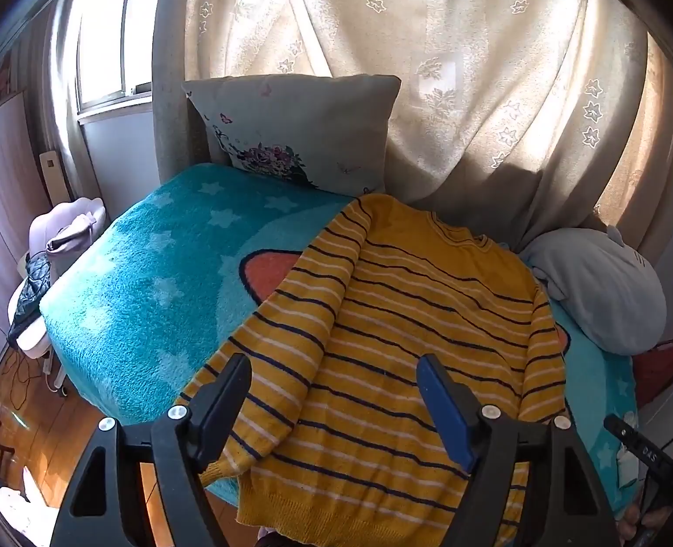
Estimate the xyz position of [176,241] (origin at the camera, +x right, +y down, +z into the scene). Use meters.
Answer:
(-0.254, -0.054, 0.374)

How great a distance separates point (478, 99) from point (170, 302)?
53.4 cm

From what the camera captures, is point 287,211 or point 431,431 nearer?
point 431,431

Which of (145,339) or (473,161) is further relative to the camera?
(473,161)

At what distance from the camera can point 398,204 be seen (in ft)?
1.549

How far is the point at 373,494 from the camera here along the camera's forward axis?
0.179m

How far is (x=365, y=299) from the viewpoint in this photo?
333 millimetres

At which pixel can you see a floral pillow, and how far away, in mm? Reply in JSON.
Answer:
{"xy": [300, 131], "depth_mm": 367}

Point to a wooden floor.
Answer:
(42, 428)

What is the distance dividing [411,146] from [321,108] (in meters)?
0.170

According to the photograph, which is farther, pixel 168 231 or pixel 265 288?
pixel 168 231

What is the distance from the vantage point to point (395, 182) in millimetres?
511

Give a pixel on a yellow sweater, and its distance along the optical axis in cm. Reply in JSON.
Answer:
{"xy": [405, 332], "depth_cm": 30.7}

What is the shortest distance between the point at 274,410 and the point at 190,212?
37.8cm

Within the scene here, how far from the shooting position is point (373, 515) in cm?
16.3

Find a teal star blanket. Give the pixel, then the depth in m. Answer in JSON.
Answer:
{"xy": [160, 279], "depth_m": 0.314}

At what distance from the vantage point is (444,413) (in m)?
0.079

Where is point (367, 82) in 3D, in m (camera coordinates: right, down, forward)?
(0.041, -0.253, 0.288)

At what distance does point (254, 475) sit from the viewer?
0.572ft

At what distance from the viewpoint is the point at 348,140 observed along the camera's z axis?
0.384m

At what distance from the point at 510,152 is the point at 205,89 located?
21.06 inches
